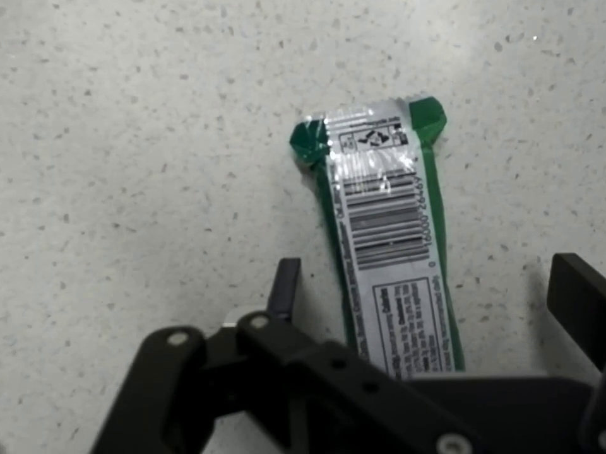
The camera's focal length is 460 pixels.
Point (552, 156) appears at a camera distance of 0.164 m.
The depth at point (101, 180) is 0.186 m.
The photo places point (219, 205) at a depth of 0.182 m.
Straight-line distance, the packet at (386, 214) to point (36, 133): 0.138 m.
